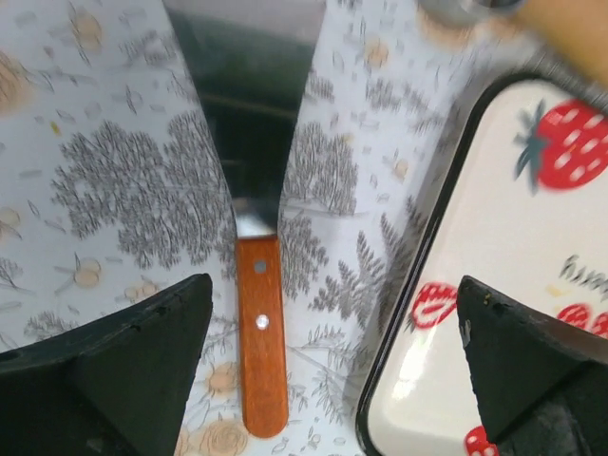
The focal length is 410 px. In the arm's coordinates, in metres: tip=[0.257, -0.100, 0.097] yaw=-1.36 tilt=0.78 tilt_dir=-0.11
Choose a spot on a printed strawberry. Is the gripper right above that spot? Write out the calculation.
Printed strawberry: at (573, 142)
Where the gripper would land: (286, 244)
Offset right in the image ≈ 0.195 m
Offset up in the image ≈ 0.062 m
Image right, in the arm's axes = (cos(yaw), sin(yaw)) = (cos(-1.36), sin(-1.36)) = (0.209, -0.978)
Image up, in the arm's axes = (-sin(yaw), cos(yaw)) = (0.978, 0.209)
Move = offset right · image right + offset up · image up = 0.195 · (0.209, -0.978) + 0.062 · (0.978, 0.209) = (0.101, -0.178) m
New position = tip + move = (0.257, -0.100) + (0.101, -0.178) = (0.358, -0.278) m
Length of the move = √(0.101² + (-0.178)²) = 0.205 m
Lined up (within 0.02 m)? 0.205 ≥ 0.02, so no
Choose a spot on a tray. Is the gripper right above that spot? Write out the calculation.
Tray: at (598, 242)
Where the gripper would land: (286, 244)
Offset right in the image ≈ 0.229 m
Offset up in the image ≈ -0.009 m
Image right, in the arm's axes = (cos(yaw), sin(yaw)) = (cos(-1.36), sin(-1.36)) = (0.209, -0.978)
Image up, in the arm's axes = (-sin(yaw), cos(yaw)) = (0.978, 0.209)
Move = offset right · image right + offset up · image up = 0.229 · (0.209, -0.978) + (-0.009) · (0.978, 0.209) = (0.039, -0.226) m
New position = tip + move = (0.257, -0.100) + (0.039, -0.226) = (0.296, -0.326) m
Length of the move = √(0.039² + (-0.226)²) = 0.229 m
Lined up (within 0.02 m)? 0.229 ≥ 0.02, so no
